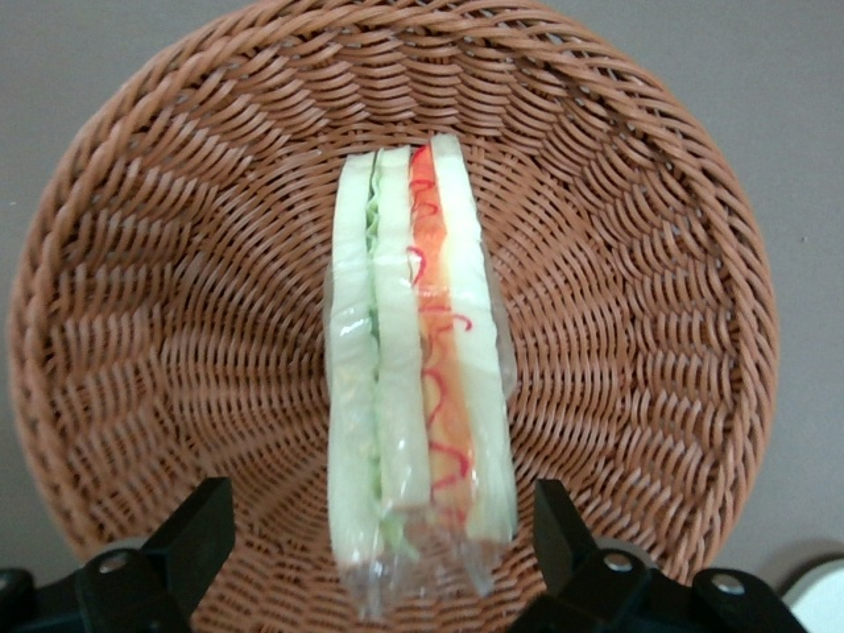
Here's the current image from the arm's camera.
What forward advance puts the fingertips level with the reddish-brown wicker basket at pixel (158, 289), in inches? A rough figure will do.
3in from the fingertips.
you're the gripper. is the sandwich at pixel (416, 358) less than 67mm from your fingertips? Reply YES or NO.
YES
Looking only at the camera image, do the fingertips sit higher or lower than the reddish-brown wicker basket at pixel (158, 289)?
In the camera image, the fingertips appear lower than the reddish-brown wicker basket at pixel (158, 289).
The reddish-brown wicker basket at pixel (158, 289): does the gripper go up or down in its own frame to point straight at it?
In the end effector's frame, pointing straight at the reddish-brown wicker basket at pixel (158, 289) requires the gripper to move up.
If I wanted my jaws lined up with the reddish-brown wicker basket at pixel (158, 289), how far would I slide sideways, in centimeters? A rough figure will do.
11cm left to line up with the reddish-brown wicker basket at pixel (158, 289).
